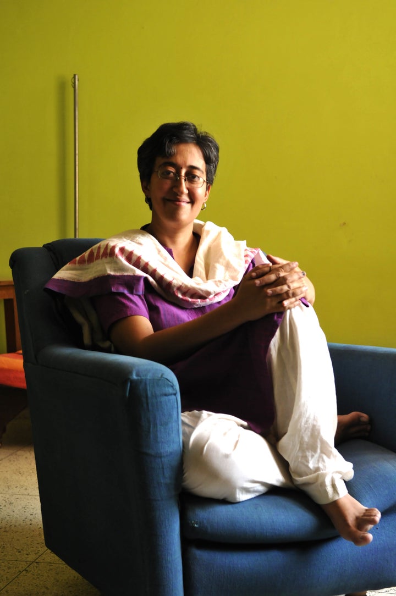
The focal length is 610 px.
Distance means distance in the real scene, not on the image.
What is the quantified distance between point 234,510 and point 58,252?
2.94 ft

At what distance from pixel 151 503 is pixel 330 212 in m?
2.19

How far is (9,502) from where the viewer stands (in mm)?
2035

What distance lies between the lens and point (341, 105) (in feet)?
9.66

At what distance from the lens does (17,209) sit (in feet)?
10.5

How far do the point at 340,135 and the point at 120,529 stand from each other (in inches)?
91.2

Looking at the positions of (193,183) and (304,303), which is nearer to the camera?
(304,303)

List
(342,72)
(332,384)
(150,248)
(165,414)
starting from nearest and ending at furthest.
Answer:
(165,414)
(332,384)
(150,248)
(342,72)

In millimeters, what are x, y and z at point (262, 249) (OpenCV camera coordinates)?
(325, -242, 3061)

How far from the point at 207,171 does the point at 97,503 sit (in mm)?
960

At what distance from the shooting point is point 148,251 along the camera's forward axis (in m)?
1.62

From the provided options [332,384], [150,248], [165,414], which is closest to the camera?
[165,414]

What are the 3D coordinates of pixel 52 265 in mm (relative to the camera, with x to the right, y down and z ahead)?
(-395, -87, 1655)

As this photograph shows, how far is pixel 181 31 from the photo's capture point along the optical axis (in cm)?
303

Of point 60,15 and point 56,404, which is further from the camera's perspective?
point 60,15

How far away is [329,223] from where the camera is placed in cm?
299

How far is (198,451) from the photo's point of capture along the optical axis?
3.81 ft

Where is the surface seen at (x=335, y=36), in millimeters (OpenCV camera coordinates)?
(660, -1255, 2918)

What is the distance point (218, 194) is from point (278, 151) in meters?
0.36

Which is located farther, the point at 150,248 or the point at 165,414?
the point at 150,248

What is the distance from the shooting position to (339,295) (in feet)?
9.89

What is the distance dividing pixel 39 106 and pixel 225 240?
184 cm

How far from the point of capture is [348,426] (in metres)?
1.48
